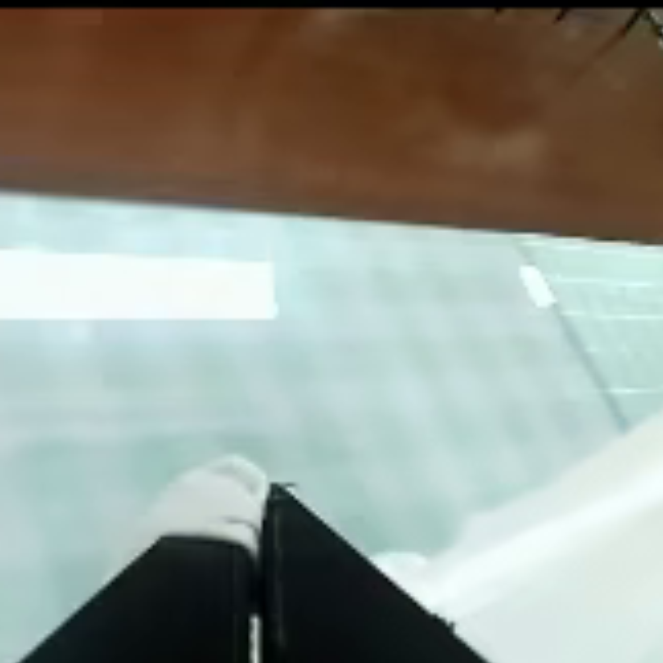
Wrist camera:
Query: Please report the distance between the lens and the spot at pixel <255, 276>. Round it. Use a full sentence.
Result: From the viewpoint of this photo, the spot at pixel <255, 276> is 82 centimetres away.
Query: Along the viewing direction, how far away is the spot at pixel <100, 325>? Round it. Use a full sentence.
Result: Relative to the camera, the spot at pixel <100, 325> sits at a depth of 69 centimetres.
Query: Q: distance between the spot at pixel <255, 276> and the spot at pixel <435, 439>? Round it. Use a full sentence.
Result: The straight-line distance between the spot at pixel <255, 276> and the spot at pixel <435, 439> is 20 centimetres.
Query: Tell me: the spot at pixel <341, 317> or the spot at pixel <6, 501>, which is nearer the camera? Use a full sentence.
Result: Depth-wise, of the spot at pixel <341, 317> and the spot at pixel <6, 501>, the nearer is the spot at pixel <6, 501>.
